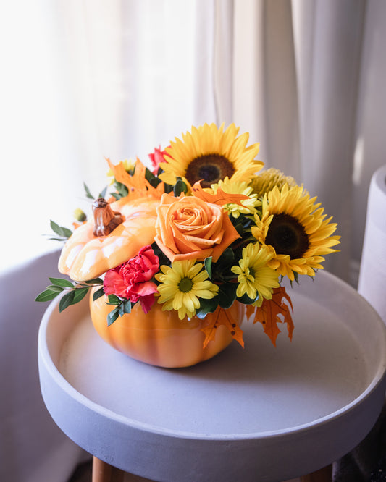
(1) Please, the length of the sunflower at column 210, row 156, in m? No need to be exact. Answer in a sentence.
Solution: A ruler laid along the sunflower at column 210, row 156 would read about 0.12 m.
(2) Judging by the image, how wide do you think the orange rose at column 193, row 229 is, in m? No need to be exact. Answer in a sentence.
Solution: The real-world width of the orange rose at column 193, row 229 is close to 0.08 m.
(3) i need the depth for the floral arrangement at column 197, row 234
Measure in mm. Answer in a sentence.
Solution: The estimated depth of the floral arrangement at column 197, row 234 from the camera is 725 mm.
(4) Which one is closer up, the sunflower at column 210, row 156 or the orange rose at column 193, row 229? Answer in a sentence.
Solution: The sunflower at column 210, row 156 and the orange rose at column 193, row 229 differ in depth, and the closer of them is the orange rose.
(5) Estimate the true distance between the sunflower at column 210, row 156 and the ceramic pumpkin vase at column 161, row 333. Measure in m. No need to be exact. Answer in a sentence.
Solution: The sunflower at column 210, row 156 and the ceramic pumpkin vase at column 161, row 333 sit about 0.22 m from each other.
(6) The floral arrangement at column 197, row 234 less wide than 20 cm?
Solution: No.
